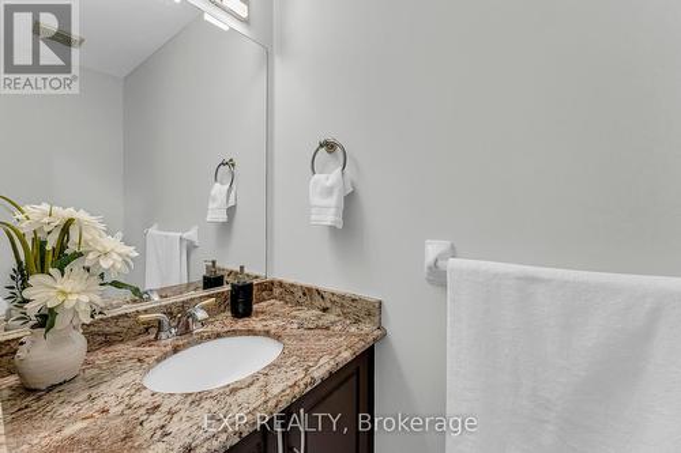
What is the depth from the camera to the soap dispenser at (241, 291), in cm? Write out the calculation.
Edges: (241, 265), (241, 318)
Real span across the view ≈ 20.7 cm
Span in pixels = 318 − 265 = 53 px
Focal length ≈ 320 px
Distance = focal length × real span ÷ span in pixels = 320 × 20.7 ÷ 53 = 125.0 cm
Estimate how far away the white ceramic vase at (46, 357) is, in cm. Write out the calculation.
Edges: (14, 357), (86, 357)
Real span across the view ≈ 16.3 cm
Span in pixels = 86 − 14 = 72 px
Distance = focal length × real span ÷ span in pixels = 320 × 16.3 ÷ 72 = 72.4 cm
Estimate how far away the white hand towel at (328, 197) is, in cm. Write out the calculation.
Edges: (338, 167), (338, 228)
Real span across the view ≈ 22.6 cm
Span in pixels = 228 − 167 = 61 px
Distance = focal length × real span ÷ span in pixels = 320 × 22.6 ÷ 61 = 118.6 cm
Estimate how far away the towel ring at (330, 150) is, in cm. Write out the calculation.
Edges: (310, 158), (347, 158)
Real span across the view ≈ 14.5 cm
Span in pixels = 347 − 310 = 37 px
Distance = focal length × real span ÷ span in pixels = 320 × 14.5 ÷ 37 = 125.4 cm
